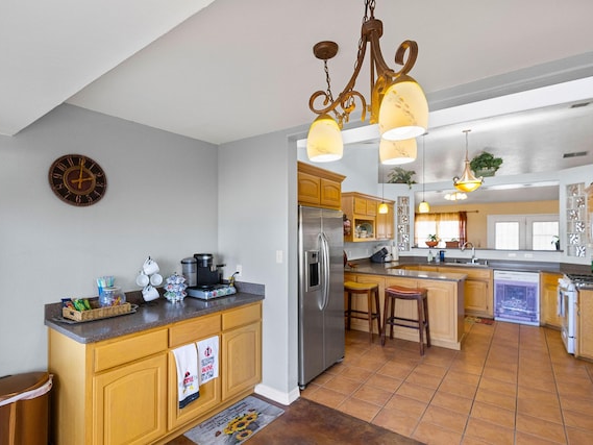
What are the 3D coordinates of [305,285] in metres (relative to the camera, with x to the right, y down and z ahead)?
(0.08, 0.58, 2.99)

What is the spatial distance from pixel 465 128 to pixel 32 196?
14.6ft

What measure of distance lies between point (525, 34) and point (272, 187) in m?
1.94

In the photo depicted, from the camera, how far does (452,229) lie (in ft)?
34.0

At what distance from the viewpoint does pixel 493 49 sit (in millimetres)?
1624

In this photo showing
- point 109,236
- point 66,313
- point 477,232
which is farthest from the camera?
point 477,232

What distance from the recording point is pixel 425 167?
19.8 ft

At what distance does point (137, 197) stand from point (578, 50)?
298 centimetres

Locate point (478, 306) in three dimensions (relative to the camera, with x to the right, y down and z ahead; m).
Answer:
(3.09, 1.44, 5.59)

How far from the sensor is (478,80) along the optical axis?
195 cm

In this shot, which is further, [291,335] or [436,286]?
[436,286]

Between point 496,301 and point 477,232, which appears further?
point 477,232

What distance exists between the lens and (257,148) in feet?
9.82

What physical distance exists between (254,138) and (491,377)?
3339 millimetres

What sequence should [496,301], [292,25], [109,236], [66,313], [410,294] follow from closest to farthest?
[292,25], [66,313], [109,236], [410,294], [496,301]

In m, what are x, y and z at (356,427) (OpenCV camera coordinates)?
(0.45, 1.53, 2.42)

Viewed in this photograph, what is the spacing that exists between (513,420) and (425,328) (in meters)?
1.65

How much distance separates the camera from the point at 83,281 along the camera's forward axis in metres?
2.30

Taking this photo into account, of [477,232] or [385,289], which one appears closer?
[385,289]

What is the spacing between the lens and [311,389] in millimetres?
2994

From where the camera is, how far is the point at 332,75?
1871 mm

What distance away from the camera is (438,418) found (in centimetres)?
256

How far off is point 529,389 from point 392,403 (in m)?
1.39
